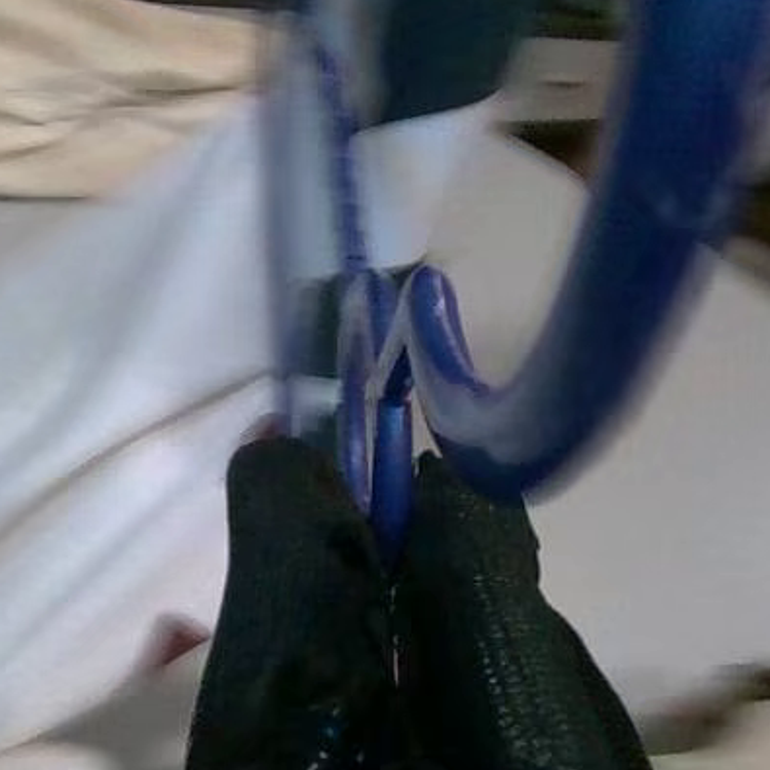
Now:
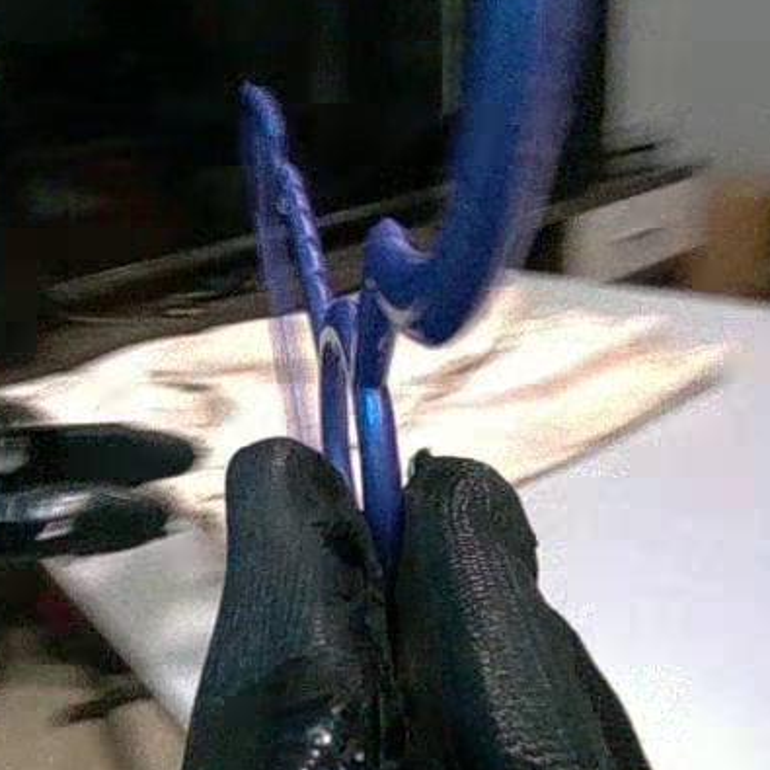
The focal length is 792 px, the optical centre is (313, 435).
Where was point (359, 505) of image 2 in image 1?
on the gripper
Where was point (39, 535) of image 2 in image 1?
out of view
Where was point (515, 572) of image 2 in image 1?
on the gripper
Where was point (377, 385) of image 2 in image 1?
on the gripper
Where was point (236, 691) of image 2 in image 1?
on the gripper
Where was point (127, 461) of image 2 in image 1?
out of view
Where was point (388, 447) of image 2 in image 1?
on the gripper
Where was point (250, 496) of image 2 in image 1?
on the gripper
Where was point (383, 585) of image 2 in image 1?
on the gripper
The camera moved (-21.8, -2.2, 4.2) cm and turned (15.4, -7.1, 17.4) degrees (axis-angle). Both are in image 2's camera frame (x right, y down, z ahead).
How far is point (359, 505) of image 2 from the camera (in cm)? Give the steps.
Match in image 1: it moves with the camera, so can't triangulate
Estimated depth ≈ 8.7 cm
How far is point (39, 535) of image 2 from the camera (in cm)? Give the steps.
Match in image 1: out of view, so can't triangulate
Estimated depth ≈ 27.6 cm
